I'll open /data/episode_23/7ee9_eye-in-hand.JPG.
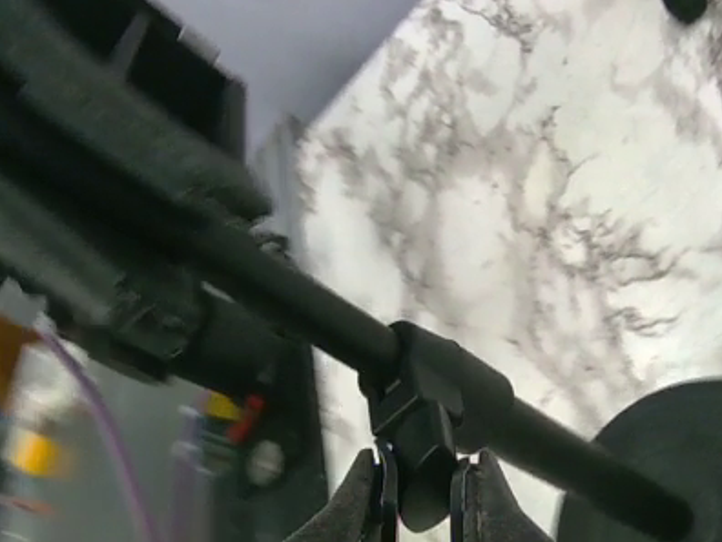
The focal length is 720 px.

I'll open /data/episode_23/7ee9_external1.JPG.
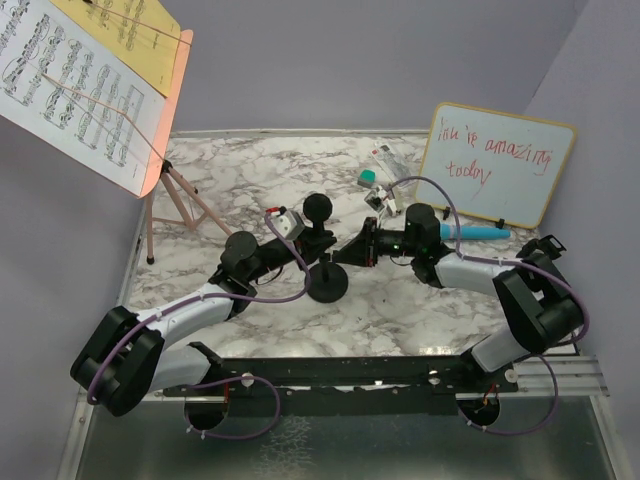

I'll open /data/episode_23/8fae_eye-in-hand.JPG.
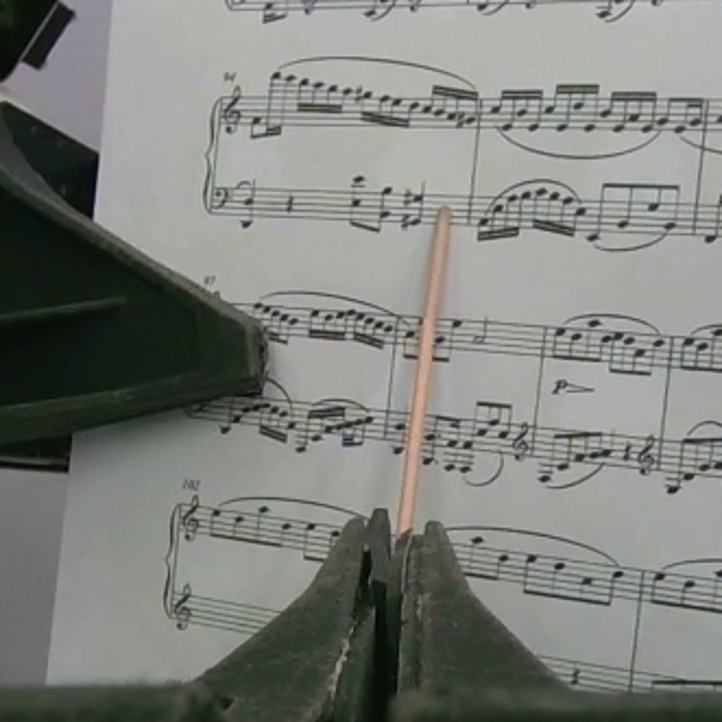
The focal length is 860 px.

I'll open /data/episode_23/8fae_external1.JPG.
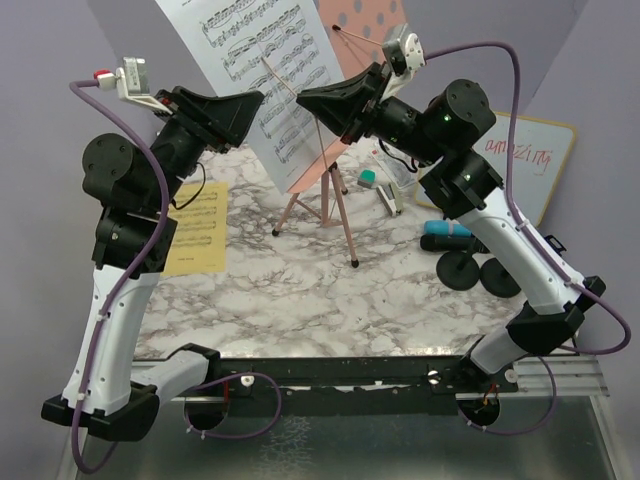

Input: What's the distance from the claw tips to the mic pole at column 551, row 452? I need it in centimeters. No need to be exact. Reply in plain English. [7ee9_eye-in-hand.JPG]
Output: 4cm in a straight line.
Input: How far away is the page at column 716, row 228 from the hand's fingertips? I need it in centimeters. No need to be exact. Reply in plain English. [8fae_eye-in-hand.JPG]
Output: Approximately 9cm.
